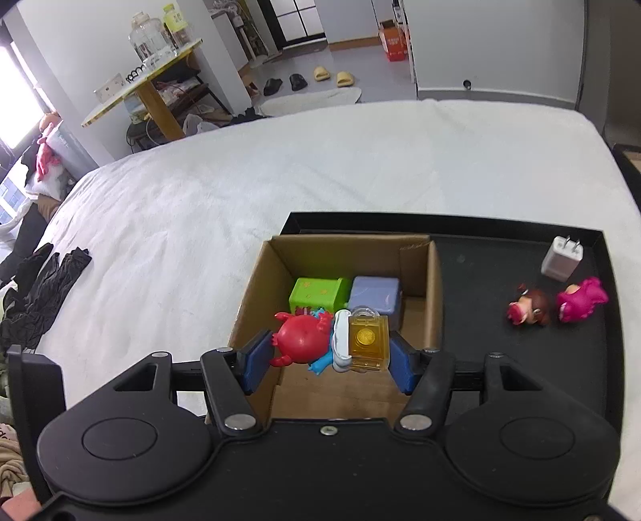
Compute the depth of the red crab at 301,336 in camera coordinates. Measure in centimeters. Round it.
Approximately 12 cm.
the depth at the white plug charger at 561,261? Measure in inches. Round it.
The depth is 9 in.
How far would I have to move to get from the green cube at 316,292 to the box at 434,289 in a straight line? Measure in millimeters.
Best guess: 110 mm.
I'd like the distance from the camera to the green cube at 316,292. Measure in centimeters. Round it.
About 27 cm from the camera.
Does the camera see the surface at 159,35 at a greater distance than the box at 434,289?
Yes
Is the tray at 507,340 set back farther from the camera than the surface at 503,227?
No
